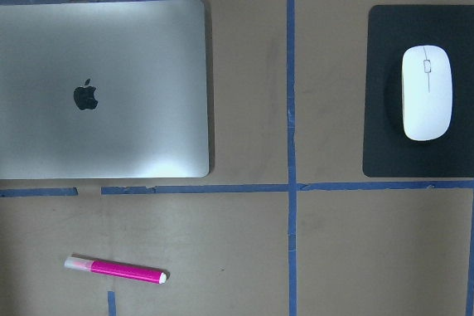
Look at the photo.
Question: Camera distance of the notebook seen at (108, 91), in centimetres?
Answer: 46.9 cm.

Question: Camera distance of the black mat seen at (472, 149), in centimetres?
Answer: 48.2 cm.

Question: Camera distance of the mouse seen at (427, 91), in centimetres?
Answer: 44.6 cm.

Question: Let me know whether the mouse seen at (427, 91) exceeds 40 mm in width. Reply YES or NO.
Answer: YES.

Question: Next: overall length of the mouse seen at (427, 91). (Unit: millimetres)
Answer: 110 mm.

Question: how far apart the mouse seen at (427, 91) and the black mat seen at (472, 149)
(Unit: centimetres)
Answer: 10.2 cm.

